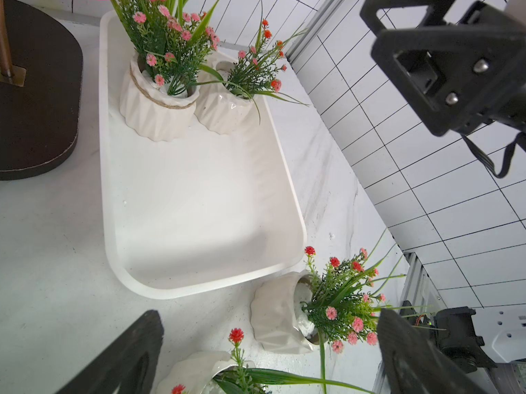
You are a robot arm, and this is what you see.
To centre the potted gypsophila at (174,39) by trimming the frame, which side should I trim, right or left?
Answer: right
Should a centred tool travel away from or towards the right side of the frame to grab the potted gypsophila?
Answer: away from
